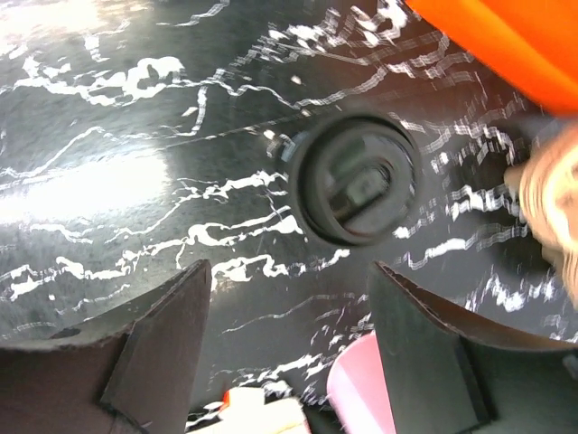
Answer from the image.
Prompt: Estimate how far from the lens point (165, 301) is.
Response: 98 mm.

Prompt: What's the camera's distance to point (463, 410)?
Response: 66 mm.

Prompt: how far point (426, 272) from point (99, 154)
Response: 323 mm.

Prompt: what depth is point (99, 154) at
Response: 265 mm.

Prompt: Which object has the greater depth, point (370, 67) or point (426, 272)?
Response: Point (426, 272).

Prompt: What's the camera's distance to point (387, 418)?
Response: 283 mm.

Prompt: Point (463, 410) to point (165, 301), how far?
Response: 76 mm.

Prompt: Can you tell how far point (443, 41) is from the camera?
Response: 313 mm.

